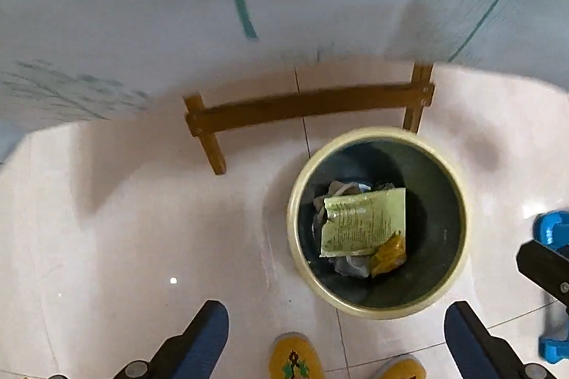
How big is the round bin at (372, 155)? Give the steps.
True span ≈ 23.4 cm
Opposite edges: (378, 127), (378, 319)
Apparent span = 319 − 127 = 192 px
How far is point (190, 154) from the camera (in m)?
0.60
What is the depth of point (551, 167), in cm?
68.4
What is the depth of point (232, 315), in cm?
59.8
